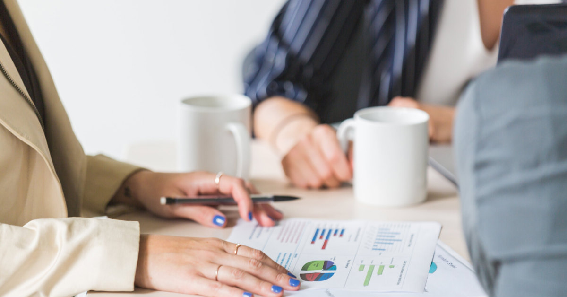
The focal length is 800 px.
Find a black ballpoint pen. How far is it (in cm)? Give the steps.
Pixel: (223, 200)
Opposite edges: (159, 201), (297, 197)
Apparent size = sqrt((297 - 159)^2 + (201 - 197)^2) = 138 px
Actual size: about 14.0 cm
Depth = focal length * actual size / apparent size = 800 * 14.0 / 138 = 81.2 cm
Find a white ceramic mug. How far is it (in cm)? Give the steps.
Pixel: (388, 155)
Opposite edges: (379, 107), (398, 205)
Apparent size = sqrt((398 - 379)^2 + (205 - 107)^2) = 100 px
Actual size: about 10.4 cm
Depth = focal length * actual size / apparent size = 800 * 10.4 / 100 = 83.2 cm
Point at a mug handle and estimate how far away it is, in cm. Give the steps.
Pixel: (241, 148)
Opposite edges: (237, 122), (244, 179)
Apparent size = sqrt((244 - 237)^2 + (179 - 122)^2) = 57 px
Actual size: about 6.4 cm
Depth = focal length * actual size / apparent size = 800 * 6.4 / 57 = 89.8 cm
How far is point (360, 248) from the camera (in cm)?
73.3
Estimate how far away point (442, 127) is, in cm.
104.7
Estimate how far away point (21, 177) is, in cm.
72.6
